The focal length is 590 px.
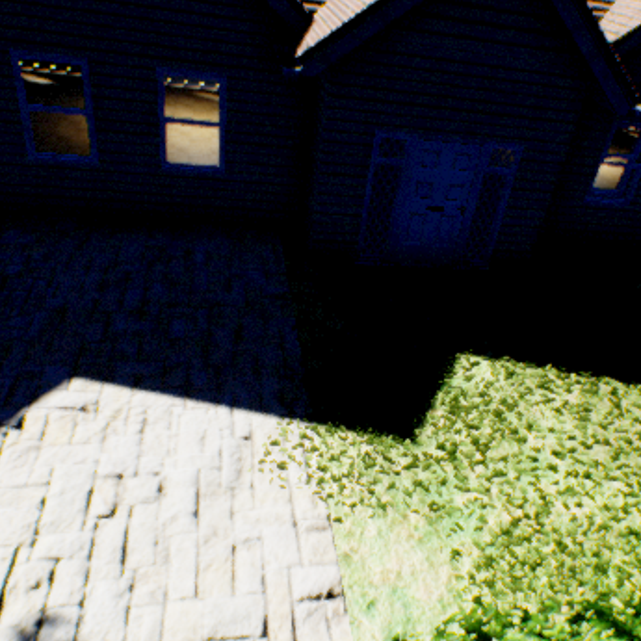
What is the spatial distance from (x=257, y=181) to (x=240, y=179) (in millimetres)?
287

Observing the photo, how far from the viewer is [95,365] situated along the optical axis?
24.2ft

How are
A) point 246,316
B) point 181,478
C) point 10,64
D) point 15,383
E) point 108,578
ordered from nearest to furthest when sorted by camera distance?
point 108,578, point 181,478, point 15,383, point 246,316, point 10,64

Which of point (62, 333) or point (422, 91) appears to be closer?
point (62, 333)

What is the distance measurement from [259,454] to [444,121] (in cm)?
599

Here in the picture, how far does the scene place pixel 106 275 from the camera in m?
9.16

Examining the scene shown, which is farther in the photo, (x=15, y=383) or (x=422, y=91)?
(x=422, y=91)

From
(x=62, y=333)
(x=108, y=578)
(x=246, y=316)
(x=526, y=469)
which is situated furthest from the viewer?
(x=246, y=316)

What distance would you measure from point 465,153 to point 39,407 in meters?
7.19

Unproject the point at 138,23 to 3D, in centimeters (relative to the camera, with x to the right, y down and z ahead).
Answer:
(-262, -431, 919)

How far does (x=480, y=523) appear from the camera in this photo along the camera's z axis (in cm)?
587

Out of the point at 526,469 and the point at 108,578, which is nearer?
the point at 108,578

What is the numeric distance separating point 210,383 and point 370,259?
4315 millimetres

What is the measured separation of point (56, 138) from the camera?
13828 millimetres

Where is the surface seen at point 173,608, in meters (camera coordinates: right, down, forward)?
(-1.19, 2.37, 4.86)

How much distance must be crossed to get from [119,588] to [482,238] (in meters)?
9.43

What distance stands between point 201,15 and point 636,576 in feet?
30.4

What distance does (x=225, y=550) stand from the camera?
5352 mm

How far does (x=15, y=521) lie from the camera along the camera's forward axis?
5.44 m

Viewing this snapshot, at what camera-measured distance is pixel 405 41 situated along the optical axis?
8632mm

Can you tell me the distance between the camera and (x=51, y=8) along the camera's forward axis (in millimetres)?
8975

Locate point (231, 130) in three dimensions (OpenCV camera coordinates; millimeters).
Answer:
(-1435, -3097, 10165)

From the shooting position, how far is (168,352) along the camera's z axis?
7750 millimetres
